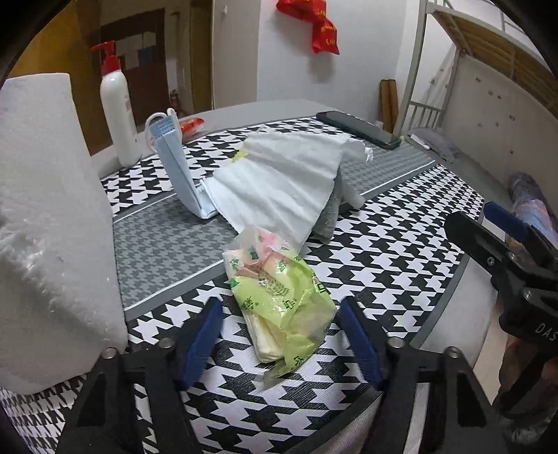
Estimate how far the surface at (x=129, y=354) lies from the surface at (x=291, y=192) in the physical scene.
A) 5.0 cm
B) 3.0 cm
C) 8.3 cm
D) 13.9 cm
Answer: D
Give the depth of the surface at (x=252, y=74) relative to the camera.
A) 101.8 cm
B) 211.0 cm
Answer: A
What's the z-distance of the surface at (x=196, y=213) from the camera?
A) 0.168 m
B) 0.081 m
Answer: A
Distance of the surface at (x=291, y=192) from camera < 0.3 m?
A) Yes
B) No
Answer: A
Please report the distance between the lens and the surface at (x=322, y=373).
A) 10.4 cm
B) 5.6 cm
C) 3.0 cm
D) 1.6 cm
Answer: A
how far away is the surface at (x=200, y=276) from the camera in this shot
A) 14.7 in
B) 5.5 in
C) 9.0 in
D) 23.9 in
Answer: B
